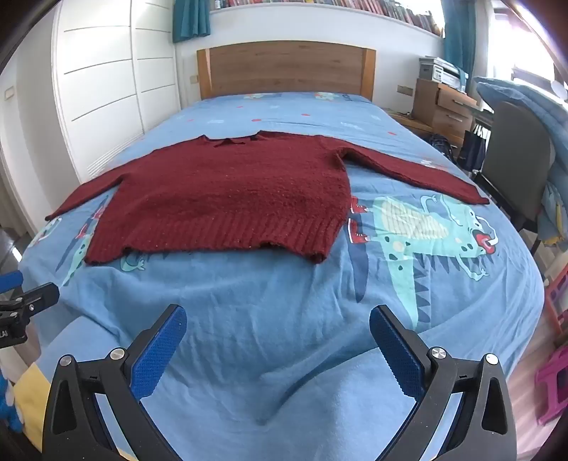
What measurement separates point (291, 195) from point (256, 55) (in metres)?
1.932

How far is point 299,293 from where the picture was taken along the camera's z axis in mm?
214

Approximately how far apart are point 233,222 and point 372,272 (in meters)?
0.180

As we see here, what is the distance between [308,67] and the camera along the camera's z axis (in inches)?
57.39

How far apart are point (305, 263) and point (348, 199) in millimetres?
137

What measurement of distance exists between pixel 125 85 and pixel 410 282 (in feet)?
5.766

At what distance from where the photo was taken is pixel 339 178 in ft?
1.161

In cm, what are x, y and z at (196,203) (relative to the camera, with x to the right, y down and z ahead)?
(-11.9, -5.5, 30.0)

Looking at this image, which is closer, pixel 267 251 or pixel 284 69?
pixel 267 251

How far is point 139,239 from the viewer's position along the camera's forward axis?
0.255 m

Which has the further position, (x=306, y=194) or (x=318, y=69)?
(x=318, y=69)

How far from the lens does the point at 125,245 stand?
9.65 inches

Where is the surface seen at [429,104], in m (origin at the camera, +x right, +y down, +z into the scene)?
(1.330, -1.218, 1.305)

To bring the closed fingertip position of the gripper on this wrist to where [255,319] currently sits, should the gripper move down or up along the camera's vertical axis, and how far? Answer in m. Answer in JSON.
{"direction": "down", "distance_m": 0.034}

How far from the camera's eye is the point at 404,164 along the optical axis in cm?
42.8

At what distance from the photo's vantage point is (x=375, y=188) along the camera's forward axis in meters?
0.357

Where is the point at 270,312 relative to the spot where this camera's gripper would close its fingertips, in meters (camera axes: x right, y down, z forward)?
(-0.009, 0.030, 0.067)

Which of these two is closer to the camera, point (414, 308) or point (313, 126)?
point (414, 308)

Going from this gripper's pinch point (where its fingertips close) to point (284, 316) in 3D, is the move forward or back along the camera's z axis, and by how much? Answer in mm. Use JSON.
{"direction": "forward", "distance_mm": 66}

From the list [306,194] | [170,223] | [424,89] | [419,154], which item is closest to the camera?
[170,223]

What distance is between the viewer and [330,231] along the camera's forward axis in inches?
10.21

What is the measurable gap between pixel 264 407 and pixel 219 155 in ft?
1.440

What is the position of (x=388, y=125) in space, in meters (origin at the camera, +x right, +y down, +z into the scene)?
(0.467, -0.494, 0.754)

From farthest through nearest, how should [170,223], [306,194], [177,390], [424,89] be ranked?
[424,89], [306,194], [170,223], [177,390]

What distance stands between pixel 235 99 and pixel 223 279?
4.545 feet

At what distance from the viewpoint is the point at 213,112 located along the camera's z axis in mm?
844

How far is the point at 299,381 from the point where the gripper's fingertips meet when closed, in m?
0.083
